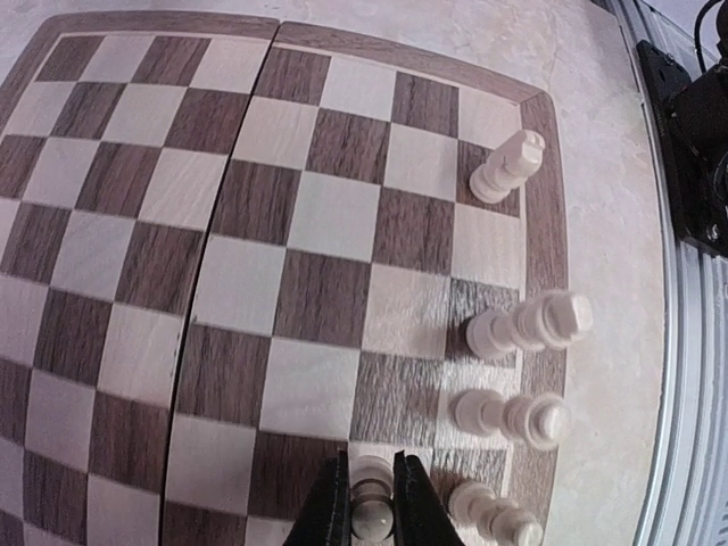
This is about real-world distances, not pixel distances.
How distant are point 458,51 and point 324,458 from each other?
8.85 inches

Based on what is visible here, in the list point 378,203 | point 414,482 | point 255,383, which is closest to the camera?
point 414,482

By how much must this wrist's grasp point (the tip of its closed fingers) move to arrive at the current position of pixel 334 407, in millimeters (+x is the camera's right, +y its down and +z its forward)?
(-11, -7, 32)

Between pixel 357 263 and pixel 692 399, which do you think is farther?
pixel 692 399

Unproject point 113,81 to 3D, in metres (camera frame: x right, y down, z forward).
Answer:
(-0.112, -0.085, 0.140)

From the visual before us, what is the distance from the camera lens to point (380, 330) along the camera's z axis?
135 mm

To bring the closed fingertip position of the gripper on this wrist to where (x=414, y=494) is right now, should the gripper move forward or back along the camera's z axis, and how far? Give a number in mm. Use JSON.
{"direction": "back", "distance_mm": 21}

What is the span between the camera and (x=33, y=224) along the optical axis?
0.119 m

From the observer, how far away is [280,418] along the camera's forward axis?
122 mm

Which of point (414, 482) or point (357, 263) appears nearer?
point (414, 482)

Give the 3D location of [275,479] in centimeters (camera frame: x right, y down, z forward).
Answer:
(-2.9, 6.6, 11.6)

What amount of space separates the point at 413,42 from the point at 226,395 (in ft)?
0.679

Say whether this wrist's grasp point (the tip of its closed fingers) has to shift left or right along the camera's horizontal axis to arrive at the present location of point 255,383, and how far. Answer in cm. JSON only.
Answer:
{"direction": "left", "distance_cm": 3.7}

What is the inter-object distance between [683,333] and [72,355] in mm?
311

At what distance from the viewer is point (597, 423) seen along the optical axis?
0.556 ft

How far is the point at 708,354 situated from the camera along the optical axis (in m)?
0.195

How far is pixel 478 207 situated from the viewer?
155mm

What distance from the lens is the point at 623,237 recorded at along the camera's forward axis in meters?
0.201

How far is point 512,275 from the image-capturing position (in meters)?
0.151

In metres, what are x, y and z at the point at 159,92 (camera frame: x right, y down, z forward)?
(-0.086, -0.076, 0.142)

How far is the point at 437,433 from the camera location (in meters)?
0.130

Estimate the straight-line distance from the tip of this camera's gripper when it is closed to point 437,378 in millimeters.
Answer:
49

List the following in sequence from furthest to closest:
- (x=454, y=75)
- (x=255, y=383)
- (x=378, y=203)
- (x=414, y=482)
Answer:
(x=454, y=75) → (x=378, y=203) → (x=255, y=383) → (x=414, y=482)

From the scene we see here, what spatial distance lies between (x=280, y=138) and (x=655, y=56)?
0.342m

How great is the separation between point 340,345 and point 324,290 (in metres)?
0.019

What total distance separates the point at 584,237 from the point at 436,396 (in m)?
0.128

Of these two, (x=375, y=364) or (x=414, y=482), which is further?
(x=375, y=364)
